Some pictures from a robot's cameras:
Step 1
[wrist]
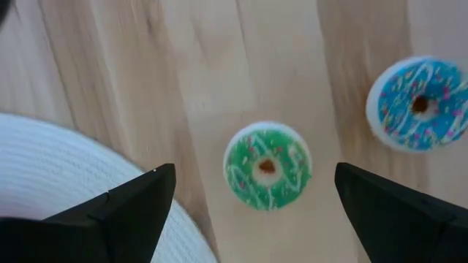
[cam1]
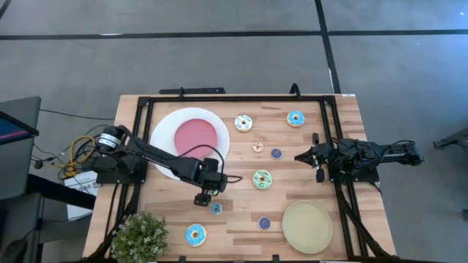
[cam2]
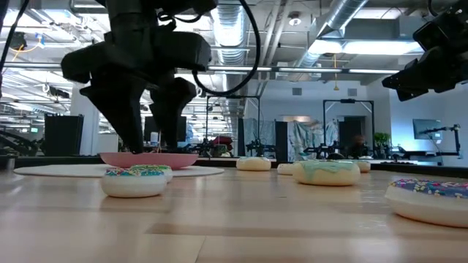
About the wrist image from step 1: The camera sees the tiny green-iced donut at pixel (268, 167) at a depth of 13.0 cm.
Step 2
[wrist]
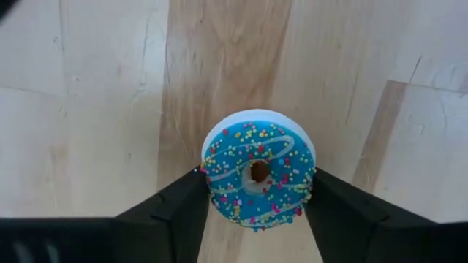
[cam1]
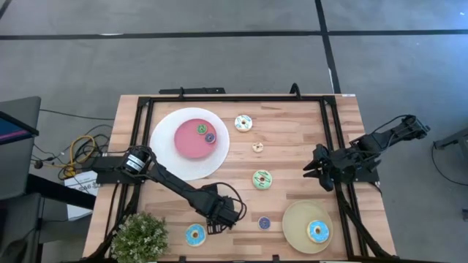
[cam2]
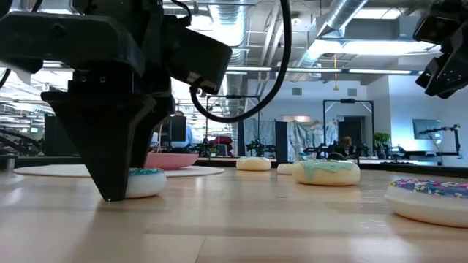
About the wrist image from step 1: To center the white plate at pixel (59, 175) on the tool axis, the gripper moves 12.9 cm left and 2.5 cm down.
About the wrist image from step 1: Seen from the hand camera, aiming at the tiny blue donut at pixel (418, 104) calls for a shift up.
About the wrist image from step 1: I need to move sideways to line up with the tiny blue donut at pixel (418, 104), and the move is 8.1 cm right.
